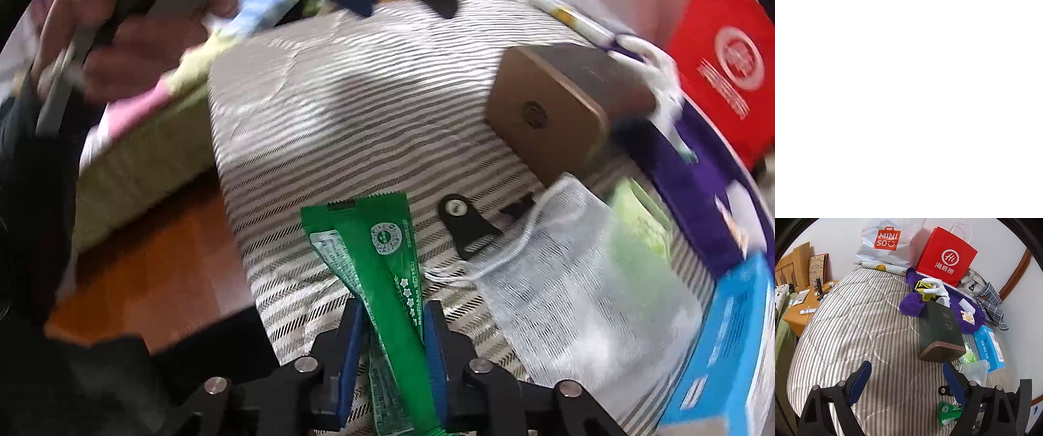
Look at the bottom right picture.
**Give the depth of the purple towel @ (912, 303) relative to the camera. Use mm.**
241 millimetres

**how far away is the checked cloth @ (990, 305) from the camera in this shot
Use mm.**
377 millimetres

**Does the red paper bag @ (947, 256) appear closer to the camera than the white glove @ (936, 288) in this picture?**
no

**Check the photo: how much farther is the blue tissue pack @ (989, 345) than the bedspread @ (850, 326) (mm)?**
54 millimetres

